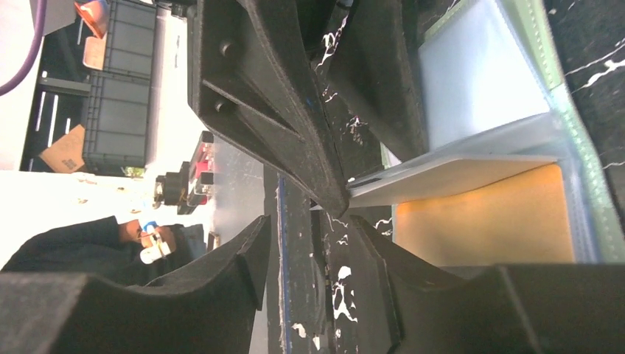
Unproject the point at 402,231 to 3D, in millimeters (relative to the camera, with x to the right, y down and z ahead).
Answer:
(52, 30, 188)

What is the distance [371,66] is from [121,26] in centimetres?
272.3

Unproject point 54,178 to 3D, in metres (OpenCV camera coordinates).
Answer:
(-1.439, -0.012, 1.761)

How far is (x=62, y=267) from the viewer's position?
0.965 meters

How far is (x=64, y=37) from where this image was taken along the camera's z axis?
2347 millimetres

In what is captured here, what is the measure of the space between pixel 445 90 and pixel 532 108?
0.145 ft

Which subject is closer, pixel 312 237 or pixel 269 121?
pixel 269 121

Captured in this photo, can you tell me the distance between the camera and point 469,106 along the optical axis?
14.5 cm

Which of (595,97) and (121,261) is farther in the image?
(121,261)

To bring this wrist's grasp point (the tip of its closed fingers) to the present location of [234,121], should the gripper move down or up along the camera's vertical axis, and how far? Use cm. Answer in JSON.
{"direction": "up", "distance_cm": 4.6}

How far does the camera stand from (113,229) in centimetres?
109.7

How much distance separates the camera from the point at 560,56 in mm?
119

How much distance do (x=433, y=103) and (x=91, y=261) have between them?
118.7 cm

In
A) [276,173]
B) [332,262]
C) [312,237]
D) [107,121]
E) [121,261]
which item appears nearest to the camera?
[332,262]

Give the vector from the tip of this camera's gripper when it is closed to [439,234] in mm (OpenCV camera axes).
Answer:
(66, 9, 13)

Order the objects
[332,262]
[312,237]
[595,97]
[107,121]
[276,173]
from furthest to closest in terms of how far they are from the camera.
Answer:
[107,121] > [276,173] > [312,237] > [332,262] > [595,97]

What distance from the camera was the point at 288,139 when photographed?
5.30 inches

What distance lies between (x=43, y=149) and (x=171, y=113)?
0.858 m

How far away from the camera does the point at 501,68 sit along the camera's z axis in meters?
0.132

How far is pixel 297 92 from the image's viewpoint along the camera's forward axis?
0.369 ft

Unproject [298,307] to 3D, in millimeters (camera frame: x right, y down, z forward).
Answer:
(-15, 126, 314)

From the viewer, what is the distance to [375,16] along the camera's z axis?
0.487ft

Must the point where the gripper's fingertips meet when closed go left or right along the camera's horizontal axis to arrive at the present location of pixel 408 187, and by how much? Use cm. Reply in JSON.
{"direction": "right", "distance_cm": 4.0}

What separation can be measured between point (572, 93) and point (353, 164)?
0.463 ft

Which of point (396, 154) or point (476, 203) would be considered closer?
point (476, 203)

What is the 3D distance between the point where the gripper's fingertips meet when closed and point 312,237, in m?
0.150

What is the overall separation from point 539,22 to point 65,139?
8.586 ft
